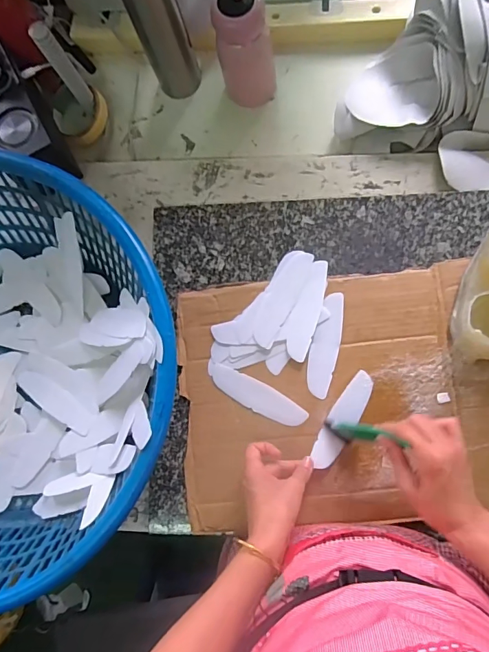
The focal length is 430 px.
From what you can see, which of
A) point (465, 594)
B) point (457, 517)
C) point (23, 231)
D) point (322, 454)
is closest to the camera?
point (465, 594)

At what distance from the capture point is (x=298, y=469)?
1.665 ft

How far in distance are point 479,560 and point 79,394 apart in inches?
20.46

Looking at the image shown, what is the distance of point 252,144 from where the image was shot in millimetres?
687

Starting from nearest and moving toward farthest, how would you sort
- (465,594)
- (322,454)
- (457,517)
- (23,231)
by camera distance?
(465,594) < (457,517) < (322,454) < (23,231)

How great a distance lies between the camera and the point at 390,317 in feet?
1.825

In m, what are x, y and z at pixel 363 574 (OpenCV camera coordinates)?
(0.109, 0.228, 0.369)

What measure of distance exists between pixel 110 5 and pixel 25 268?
1.385 ft

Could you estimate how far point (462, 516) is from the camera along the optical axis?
0.406m

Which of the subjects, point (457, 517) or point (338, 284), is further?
point (338, 284)

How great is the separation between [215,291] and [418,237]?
0.283 metres

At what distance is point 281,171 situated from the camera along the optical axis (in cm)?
64.8

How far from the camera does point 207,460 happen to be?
0.558 metres

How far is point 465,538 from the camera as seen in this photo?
15.78 inches

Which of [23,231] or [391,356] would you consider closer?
[391,356]

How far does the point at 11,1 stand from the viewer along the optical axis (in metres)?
0.617

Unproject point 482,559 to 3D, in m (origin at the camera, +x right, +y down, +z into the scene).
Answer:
(0.232, 0.227, 0.386)

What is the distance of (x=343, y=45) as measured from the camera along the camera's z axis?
68.7cm

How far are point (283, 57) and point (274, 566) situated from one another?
27.79 inches

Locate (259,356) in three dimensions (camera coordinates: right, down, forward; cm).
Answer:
(2.1, 4.2, 57.2)

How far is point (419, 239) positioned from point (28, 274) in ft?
1.792

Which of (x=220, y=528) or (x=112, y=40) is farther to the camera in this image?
(x=112, y=40)

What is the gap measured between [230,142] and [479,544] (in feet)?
2.059
